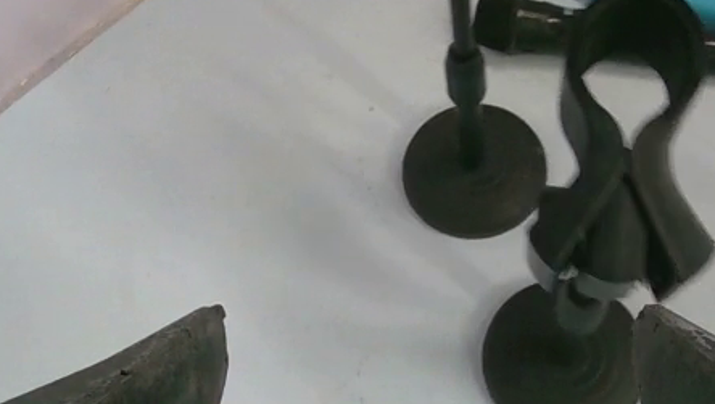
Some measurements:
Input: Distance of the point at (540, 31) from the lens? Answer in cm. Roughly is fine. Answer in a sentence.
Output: The camera is 53cm from the point at (540, 31).
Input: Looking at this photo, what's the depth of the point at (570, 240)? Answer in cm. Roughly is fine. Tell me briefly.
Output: 19cm from the camera.
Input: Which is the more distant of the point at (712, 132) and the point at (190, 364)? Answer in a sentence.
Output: My answer is the point at (712, 132).
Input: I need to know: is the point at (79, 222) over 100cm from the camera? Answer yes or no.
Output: No.
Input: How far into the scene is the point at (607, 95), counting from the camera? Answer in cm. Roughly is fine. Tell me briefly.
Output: Roughly 53cm from the viewpoint.
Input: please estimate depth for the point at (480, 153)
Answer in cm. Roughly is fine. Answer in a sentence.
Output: It's roughly 50cm from the lens.
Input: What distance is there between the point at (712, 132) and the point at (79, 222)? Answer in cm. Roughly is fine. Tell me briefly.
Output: Straight line: 50cm.
